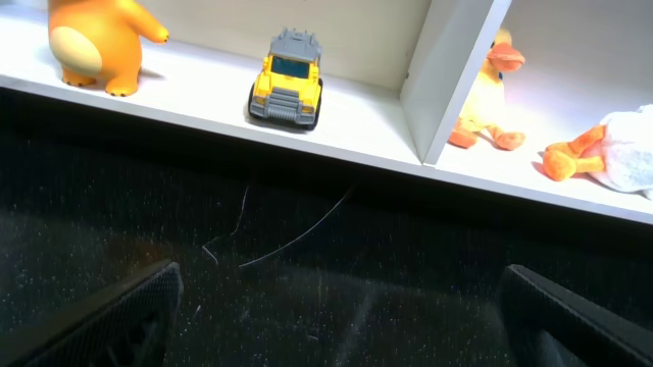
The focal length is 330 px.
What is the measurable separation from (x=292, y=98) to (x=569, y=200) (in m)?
0.270

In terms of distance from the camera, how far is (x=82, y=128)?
1.292 ft

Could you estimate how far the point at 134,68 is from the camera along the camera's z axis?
287 mm

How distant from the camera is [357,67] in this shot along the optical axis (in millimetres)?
441

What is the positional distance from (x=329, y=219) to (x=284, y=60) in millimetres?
165

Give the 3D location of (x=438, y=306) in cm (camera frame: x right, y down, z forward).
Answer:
(10.3, 10.6, 28.6)

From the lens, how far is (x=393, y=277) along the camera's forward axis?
30.2 cm

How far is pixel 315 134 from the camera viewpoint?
306 mm

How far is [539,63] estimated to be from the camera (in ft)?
1.266

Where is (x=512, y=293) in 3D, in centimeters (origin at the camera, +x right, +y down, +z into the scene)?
(5.3, 3.0, 9.0)

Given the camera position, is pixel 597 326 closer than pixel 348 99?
Yes

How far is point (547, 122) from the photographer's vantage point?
1.396 ft

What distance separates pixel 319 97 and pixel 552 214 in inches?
14.60

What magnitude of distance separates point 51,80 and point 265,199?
22.0cm

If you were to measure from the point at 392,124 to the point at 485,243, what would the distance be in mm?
170

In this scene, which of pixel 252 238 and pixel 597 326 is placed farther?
pixel 252 238

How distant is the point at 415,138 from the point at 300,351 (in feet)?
0.726

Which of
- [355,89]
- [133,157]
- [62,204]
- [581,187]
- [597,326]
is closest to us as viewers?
[597,326]

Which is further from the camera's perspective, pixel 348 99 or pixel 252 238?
pixel 348 99

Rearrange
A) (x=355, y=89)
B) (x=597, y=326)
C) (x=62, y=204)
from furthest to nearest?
(x=355, y=89), (x=62, y=204), (x=597, y=326)

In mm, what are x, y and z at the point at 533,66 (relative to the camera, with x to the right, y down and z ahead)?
(253, -139, 388)

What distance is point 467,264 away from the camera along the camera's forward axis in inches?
13.24

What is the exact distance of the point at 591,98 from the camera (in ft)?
1.324
